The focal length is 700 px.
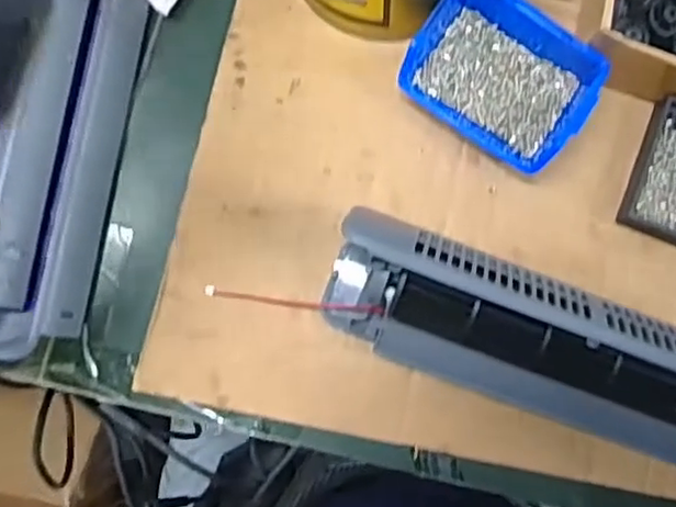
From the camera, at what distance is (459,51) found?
0.445 meters

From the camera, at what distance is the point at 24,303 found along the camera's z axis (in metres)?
0.424

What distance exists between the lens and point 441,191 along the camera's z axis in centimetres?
45.0

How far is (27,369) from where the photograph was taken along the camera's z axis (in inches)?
17.94

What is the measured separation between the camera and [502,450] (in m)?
0.433

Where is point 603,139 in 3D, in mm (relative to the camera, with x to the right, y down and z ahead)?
(178, -77, 451)

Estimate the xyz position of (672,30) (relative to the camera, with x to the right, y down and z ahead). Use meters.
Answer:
(0.202, -0.136, 0.399)

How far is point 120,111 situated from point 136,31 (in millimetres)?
51

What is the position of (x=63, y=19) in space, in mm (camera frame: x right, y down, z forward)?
(-153, -133, 435)

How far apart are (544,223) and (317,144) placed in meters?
0.156

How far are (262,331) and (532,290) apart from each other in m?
0.169

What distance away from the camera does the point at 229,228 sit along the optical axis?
0.454m

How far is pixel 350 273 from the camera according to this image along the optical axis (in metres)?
0.445

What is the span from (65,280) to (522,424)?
0.935 ft

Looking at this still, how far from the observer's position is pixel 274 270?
449 mm

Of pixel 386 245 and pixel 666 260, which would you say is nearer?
pixel 386 245

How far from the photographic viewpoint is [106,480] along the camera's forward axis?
69.6 centimetres

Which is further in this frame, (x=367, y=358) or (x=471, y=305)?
(x=367, y=358)

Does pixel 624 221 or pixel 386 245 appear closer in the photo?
pixel 386 245

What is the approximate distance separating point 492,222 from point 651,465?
0.622ft

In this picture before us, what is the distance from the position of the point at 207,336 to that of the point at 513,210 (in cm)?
20.7
